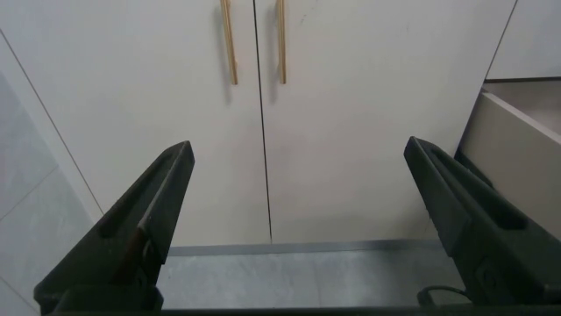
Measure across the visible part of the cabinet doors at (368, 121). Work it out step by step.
Actual size ≈ 39.9 cm
Opposite edges: (265, 121), (466, 121)
Size in the image = 466 − 265 = 201 px
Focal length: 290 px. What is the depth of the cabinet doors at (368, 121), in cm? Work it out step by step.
Depth = focal length × actual size / size in the image = 290 × 39.9 / 201 = 57.6 cm
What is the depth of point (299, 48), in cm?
47.4
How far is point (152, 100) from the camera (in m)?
0.522
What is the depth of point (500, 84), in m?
0.522
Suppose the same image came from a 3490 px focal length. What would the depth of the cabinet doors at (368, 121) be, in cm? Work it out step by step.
Depth = focal length × actual size / size in the image = 3490 × 39.9 / 201 = 692.8 cm
